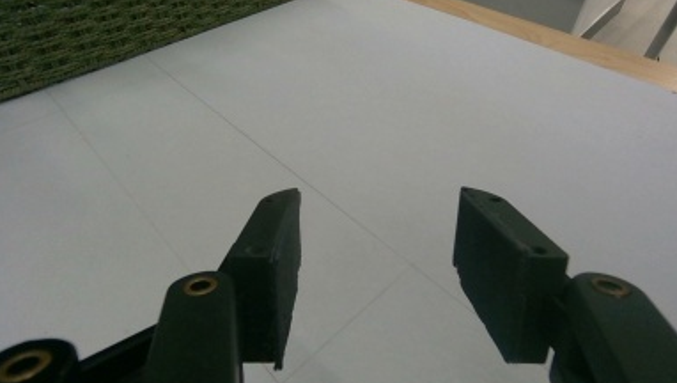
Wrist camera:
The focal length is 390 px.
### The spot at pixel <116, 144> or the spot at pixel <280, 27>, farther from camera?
spot at pixel <280, 27>

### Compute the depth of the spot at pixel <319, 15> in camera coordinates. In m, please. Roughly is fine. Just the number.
0.45

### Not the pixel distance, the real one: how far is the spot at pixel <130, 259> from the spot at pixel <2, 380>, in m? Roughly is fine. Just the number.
0.19

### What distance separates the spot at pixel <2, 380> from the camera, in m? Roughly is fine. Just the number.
0.05

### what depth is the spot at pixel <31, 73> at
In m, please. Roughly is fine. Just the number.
0.34

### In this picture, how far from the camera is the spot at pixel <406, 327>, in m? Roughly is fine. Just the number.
0.19

